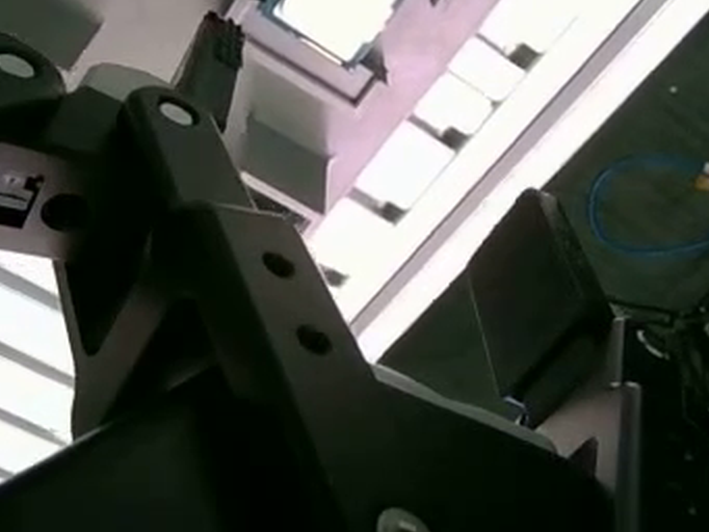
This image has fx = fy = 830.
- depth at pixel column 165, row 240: 95 millimeters.
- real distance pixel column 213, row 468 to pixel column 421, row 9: 224 millimeters.
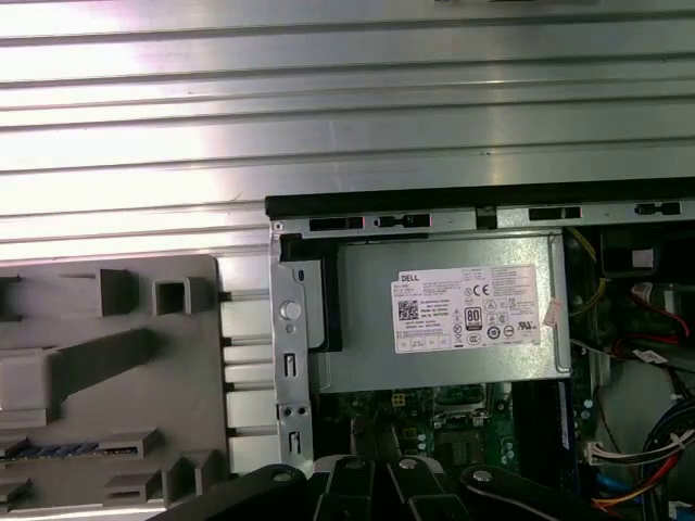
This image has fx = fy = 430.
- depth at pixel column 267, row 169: 388 millimeters.
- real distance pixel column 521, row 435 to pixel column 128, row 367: 332 millimeters.
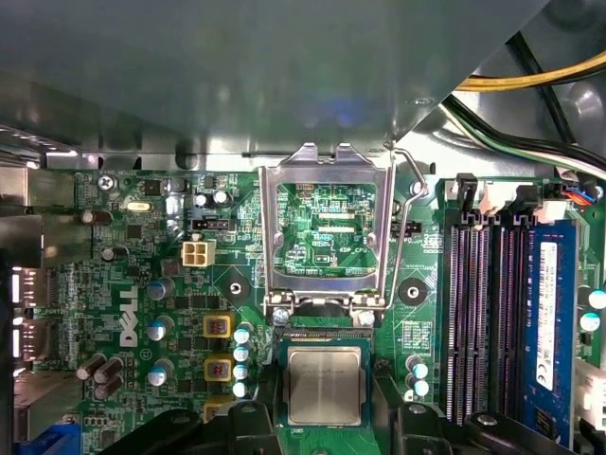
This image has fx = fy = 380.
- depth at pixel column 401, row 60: 67 millimeters.
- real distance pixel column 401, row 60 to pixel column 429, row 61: 5 millimeters.
